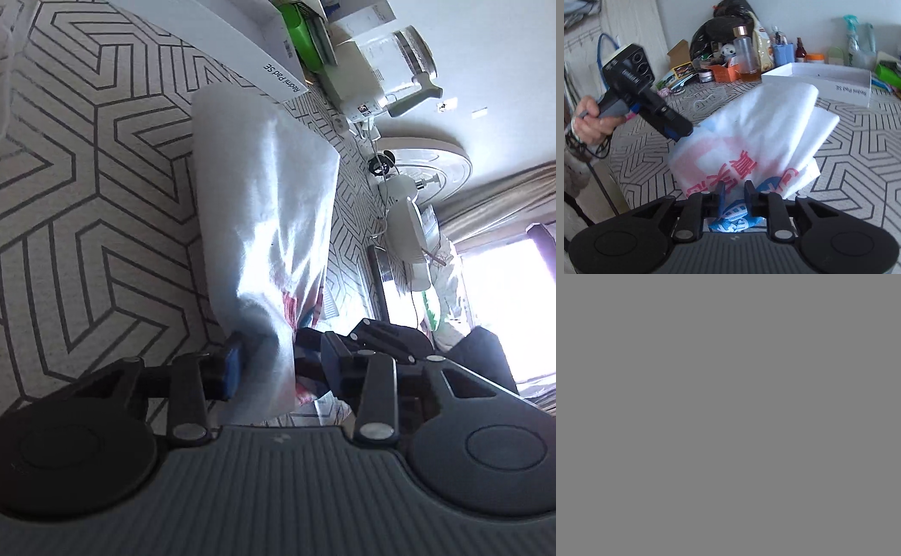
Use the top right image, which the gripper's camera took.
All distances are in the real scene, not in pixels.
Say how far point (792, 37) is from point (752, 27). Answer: approx. 191 mm
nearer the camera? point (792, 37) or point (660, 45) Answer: point (792, 37)
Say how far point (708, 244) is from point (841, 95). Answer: approx. 350 mm
